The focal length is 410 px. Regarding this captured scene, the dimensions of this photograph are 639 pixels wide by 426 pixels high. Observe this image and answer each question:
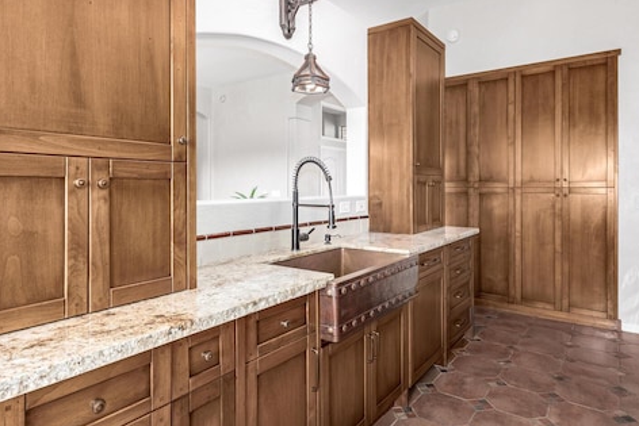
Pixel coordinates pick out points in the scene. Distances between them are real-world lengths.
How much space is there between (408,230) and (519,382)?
1189mm

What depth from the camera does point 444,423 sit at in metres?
2.22

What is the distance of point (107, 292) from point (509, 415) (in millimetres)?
2138

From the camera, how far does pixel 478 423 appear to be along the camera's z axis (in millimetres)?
2208

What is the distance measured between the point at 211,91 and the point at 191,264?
5437 mm

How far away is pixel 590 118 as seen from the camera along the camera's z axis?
3444 millimetres

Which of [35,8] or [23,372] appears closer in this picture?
[23,372]

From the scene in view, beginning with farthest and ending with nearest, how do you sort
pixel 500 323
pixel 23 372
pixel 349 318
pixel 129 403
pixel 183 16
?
pixel 500 323, pixel 349 318, pixel 183 16, pixel 129 403, pixel 23 372

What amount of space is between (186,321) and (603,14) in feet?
13.5

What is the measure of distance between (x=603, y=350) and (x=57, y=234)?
11.6 feet

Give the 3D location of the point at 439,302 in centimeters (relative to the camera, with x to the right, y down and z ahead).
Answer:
(80, 59, 274)

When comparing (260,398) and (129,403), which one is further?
(260,398)

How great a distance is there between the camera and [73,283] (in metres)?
1.18

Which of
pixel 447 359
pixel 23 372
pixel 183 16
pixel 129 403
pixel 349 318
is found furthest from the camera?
pixel 447 359

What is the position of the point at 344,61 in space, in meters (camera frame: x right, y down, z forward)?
(0.19, -1.15, 3.01)

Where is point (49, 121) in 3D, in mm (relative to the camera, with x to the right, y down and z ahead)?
(-723, -250, 1105)

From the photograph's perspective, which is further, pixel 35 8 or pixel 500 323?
pixel 500 323

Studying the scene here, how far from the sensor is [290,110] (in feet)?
18.2

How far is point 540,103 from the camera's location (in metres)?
3.67

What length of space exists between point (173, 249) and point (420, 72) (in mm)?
2364

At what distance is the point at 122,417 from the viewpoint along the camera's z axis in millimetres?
1027

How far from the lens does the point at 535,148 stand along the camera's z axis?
12.2 feet

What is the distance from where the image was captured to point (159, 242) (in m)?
1.39
